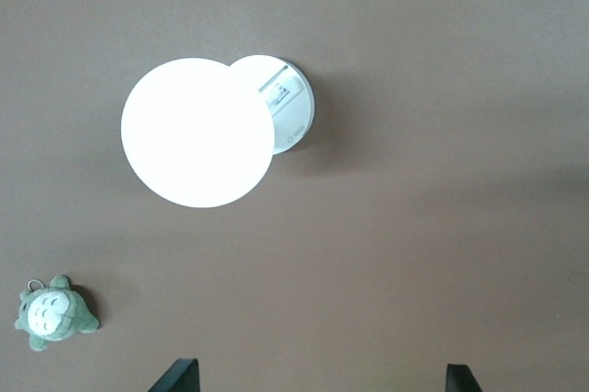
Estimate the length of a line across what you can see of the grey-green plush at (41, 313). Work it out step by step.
Real span ≈ 10.2 cm
Endpoints: (15, 323), (83, 299)
Apparent span = √((83 - 15)² + (323 - 299)²) = 72 px
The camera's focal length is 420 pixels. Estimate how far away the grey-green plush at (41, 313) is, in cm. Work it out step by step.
Depth = focal length × real span / apparent span = 420 × 10.2 / 72 = 59.5 cm
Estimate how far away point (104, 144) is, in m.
0.562
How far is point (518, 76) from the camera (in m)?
0.512
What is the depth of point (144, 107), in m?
0.320
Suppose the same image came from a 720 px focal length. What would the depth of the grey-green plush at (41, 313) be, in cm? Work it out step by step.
Depth = focal length × real span / apparent span = 720 × 10.2 / 72 = 102.0 cm
